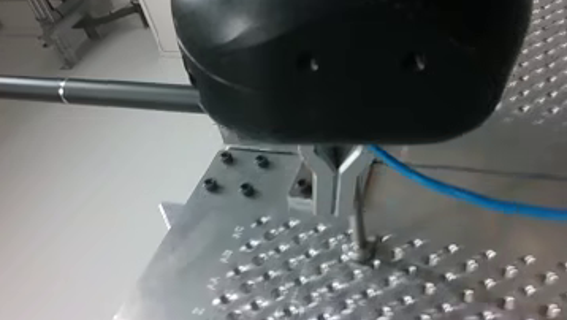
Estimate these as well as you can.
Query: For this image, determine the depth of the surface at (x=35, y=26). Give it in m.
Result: 2.452
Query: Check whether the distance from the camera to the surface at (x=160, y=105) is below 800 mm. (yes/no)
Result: yes
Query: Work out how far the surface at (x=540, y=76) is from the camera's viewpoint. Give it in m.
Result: 0.382
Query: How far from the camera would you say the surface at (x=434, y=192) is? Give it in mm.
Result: 312
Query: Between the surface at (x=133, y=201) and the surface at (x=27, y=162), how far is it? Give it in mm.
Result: 501
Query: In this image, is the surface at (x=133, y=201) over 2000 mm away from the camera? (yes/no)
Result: no
